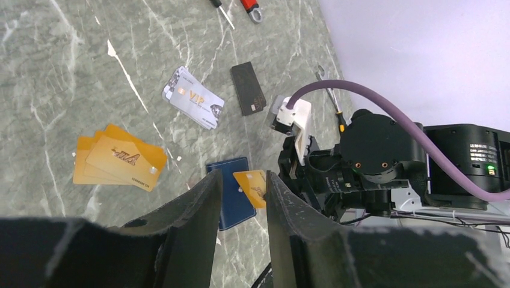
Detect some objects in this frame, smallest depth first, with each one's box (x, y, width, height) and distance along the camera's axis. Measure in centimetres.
1. white VIP card: [163, 67, 61, 62]; 38.5 cm
2. metal wrench: [315, 65, 26, 47]; 67.8 cm

